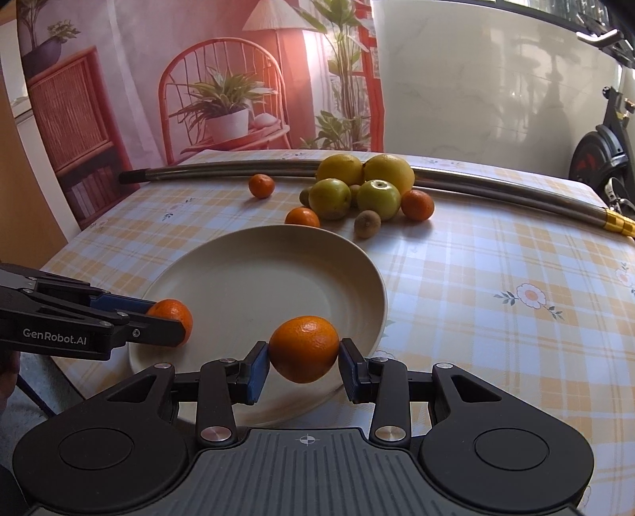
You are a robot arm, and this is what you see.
Input: Which one is less deep in the scene, point <431, 161> or point <97, 379>? Use a full sentence.
Output: For point <431, 161> versus point <97, 379>, closer to the camera is point <97, 379>.
Input: Report the depth value at point <469, 393>. Tell me briefly.
Output: The distance from the camera to point <469, 393> is 73 millimeters.
Input: How much distance separates the camera from point <327, 186>? Use a full sentence.
Output: From the look of it, point <327, 186> is 309 millimeters from the camera.
Input: Given point <209, 212> and point <345, 323>, return the one closer to the camera. Use a full sentence.
Output: For point <209, 212> versus point <345, 323>, closer to the camera is point <345, 323>.
Input: Depth to point <503, 100>, please. Tell me briefly.
Output: The depth of point <503, 100> is 946 millimeters.
Input: Can you measure point <469, 393> to point <209, 212>? Tell me briefly.
Output: The distance from point <469, 393> to point <209, 212> is 391 millimeters.
